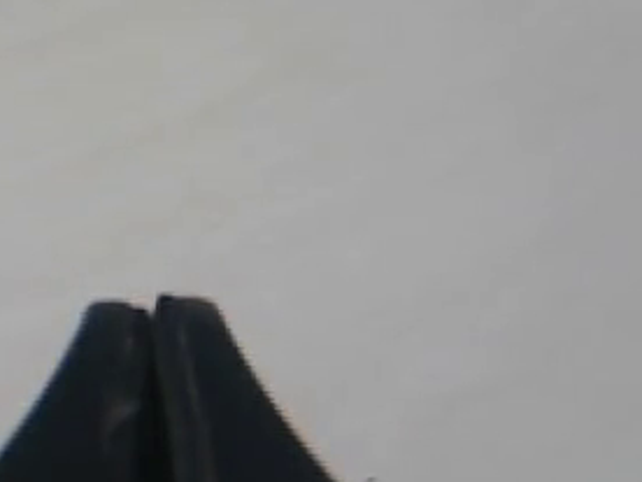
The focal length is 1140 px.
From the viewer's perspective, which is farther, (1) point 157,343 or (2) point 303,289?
(2) point 303,289

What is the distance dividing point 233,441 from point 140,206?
0.934ft

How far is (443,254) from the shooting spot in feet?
1.15

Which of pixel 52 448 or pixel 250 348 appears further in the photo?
pixel 250 348

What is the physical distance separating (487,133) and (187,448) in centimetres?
30.7

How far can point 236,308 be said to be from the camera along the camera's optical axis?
0.34m

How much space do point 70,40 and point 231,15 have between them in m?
0.06

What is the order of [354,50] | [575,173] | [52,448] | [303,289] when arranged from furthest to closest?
1. [354,50]
2. [575,173]
3. [303,289]
4. [52,448]

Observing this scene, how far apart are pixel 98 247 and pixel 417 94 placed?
12.3 centimetres

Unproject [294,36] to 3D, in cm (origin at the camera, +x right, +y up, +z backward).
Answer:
(-0.9, 7.6, -42.6)

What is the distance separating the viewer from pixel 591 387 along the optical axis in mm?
319

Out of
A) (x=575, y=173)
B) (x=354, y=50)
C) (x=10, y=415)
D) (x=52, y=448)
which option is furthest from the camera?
(x=354, y=50)

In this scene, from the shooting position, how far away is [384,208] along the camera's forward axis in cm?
36.4

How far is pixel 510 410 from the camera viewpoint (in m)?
0.31

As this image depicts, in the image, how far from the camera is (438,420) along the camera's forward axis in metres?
0.31

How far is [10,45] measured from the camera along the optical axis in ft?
1.42

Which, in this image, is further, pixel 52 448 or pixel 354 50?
pixel 354 50

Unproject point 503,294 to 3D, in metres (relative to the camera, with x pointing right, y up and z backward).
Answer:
(0.051, -0.014, -0.340)

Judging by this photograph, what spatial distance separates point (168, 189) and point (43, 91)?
74mm

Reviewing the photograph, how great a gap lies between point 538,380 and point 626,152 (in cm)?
9.4

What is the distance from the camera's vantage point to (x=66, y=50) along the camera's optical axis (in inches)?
16.84

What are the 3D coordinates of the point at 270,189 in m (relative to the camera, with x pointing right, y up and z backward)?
(-0.016, 0.016, -0.372)

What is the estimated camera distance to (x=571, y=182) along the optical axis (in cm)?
36.9
